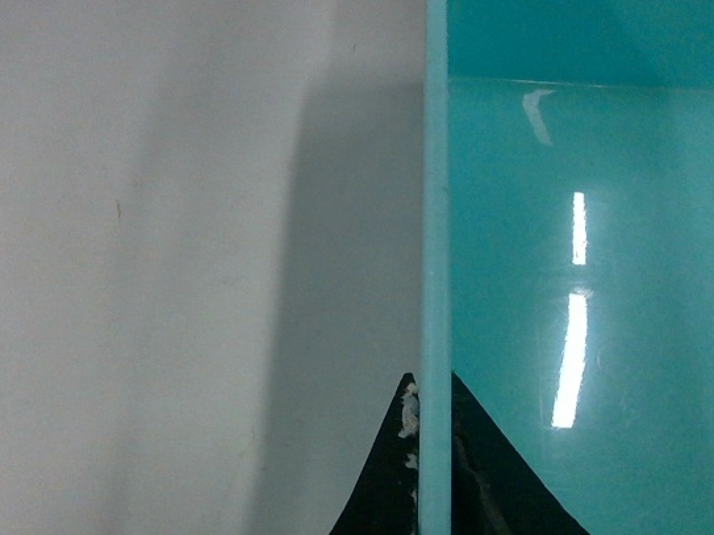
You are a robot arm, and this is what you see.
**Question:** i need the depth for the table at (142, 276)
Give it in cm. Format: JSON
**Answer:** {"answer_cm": 18.5}

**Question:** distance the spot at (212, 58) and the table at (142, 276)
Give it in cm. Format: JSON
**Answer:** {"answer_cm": 10.0}

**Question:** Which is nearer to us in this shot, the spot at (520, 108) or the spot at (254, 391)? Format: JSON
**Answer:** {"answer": "spot at (254, 391)"}

